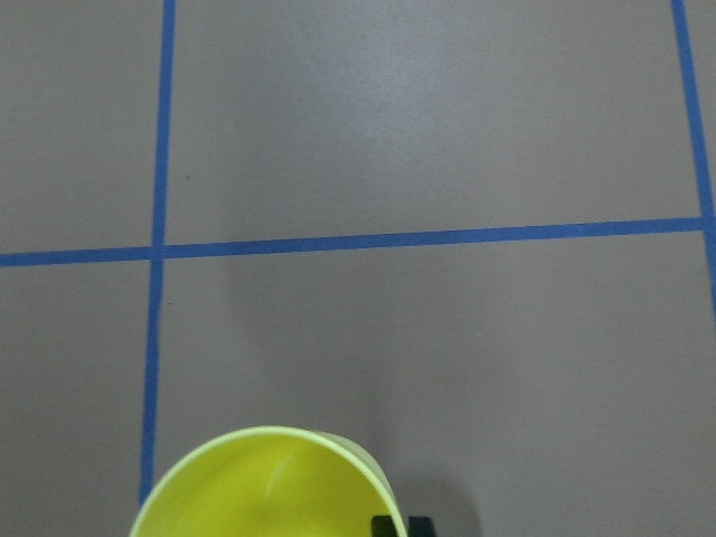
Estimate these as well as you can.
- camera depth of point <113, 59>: 416 mm
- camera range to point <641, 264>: 376 mm
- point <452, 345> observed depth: 371 mm
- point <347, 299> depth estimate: 379 mm
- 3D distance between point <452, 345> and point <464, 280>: 48 mm
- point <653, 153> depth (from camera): 389 mm
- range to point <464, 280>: 378 mm
